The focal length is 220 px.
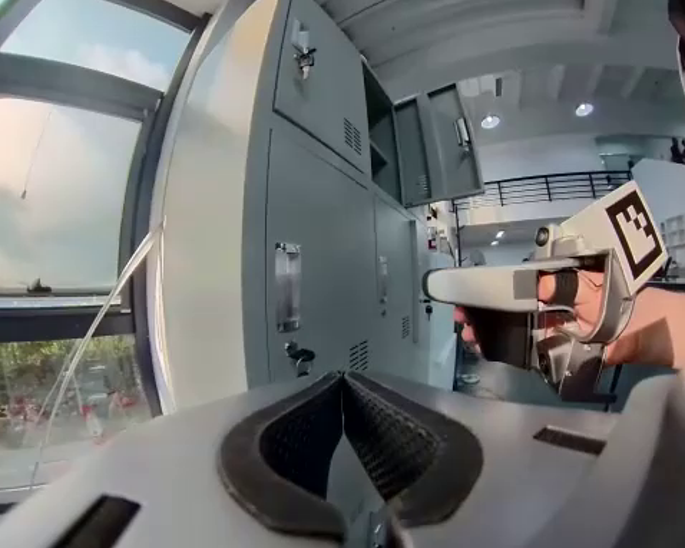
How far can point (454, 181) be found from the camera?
57.7 centimetres

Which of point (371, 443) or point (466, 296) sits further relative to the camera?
point (466, 296)

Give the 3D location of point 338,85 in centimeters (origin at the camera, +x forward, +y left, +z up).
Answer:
(36.9, 0.5, 39.8)

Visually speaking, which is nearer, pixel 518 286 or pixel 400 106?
pixel 518 286

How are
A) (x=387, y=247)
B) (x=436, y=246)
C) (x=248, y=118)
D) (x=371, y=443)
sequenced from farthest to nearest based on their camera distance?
(x=436, y=246), (x=387, y=247), (x=248, y=118), (x=371, y=443)

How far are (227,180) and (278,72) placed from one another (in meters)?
0.186

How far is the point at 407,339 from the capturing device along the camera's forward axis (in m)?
0.657

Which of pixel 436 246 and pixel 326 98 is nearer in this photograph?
pixel 326 98

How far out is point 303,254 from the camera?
28.1cm

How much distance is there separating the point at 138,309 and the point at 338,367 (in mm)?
725

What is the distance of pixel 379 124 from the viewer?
0.736 m

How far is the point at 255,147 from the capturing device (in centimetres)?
21.6

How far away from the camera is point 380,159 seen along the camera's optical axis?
27.40 inches

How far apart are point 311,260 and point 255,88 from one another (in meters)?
0.241

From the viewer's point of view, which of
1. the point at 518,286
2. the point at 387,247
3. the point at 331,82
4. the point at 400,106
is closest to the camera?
the point at 518,286

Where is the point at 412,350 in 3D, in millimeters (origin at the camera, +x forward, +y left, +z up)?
(699, -237, -261)

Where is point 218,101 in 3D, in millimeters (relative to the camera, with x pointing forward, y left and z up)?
(265, 201, 284)

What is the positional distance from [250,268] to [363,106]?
506 millimetres

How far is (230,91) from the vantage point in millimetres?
246

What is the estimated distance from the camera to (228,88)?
0.819ft

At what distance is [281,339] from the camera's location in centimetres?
24.5

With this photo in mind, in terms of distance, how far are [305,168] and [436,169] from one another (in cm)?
50.5

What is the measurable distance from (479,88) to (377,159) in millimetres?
5498
